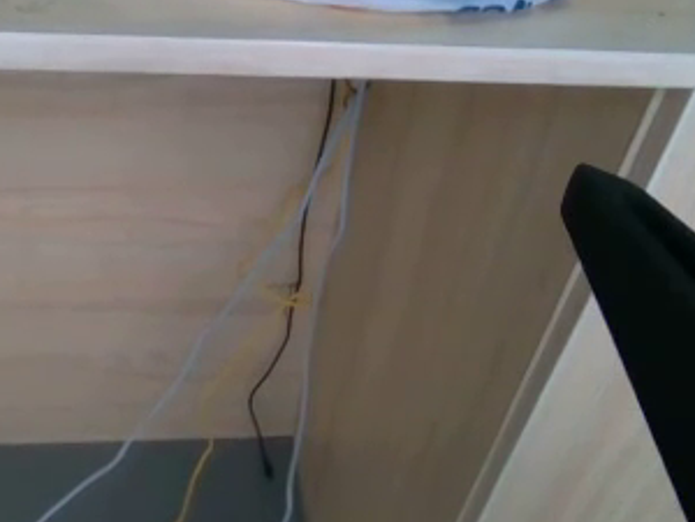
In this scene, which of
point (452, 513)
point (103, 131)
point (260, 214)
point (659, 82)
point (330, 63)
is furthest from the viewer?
point (260, 214)

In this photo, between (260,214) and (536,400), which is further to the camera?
(260,214)

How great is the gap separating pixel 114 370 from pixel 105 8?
2.814ft

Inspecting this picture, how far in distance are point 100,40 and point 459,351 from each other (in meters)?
0.44

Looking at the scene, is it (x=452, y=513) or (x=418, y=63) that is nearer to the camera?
(x=418, y=63)

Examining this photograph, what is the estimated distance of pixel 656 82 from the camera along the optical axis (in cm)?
42.7

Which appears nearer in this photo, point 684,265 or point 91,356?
point 684,265

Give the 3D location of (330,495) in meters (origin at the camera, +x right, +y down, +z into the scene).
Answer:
(-0.030, 0.324, 1.079)

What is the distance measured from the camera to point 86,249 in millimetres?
974

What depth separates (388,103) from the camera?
0.81 metres

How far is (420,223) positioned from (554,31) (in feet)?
1.12

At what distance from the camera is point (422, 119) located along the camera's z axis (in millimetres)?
730

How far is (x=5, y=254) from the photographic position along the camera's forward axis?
951mm

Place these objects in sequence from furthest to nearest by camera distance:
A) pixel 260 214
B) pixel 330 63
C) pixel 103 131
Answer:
pixel 260 214
pixel 103 131
pixel 330 63

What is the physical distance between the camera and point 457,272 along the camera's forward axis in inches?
26.75

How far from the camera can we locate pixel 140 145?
2.901 ft

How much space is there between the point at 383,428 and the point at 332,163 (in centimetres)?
31.4

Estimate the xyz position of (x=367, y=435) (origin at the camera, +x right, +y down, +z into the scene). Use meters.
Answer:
(0.017, 0.204, 0.919)

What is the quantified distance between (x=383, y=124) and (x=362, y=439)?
378mm

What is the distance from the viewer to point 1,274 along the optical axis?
97.3 centimetres

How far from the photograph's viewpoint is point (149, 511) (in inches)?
45.68

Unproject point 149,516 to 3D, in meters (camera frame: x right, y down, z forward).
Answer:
(-0.309, 0.395, 1.156)

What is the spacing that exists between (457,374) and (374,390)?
0.700 ft
